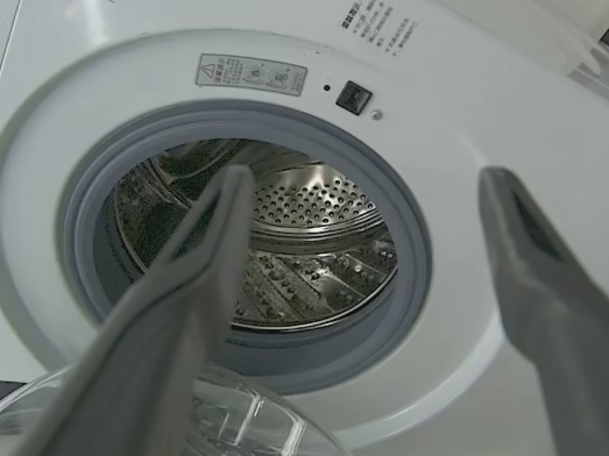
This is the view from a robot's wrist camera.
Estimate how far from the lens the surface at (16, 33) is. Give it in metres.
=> approx. 0.416 metres
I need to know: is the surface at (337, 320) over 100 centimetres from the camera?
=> no
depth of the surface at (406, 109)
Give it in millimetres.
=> approx. 435 millimetres
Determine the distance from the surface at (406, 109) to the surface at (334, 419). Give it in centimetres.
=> approx. 37.9 centimetres
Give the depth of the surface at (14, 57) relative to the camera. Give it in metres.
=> approx. 0.427 metres
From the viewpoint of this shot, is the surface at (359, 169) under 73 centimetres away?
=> yes
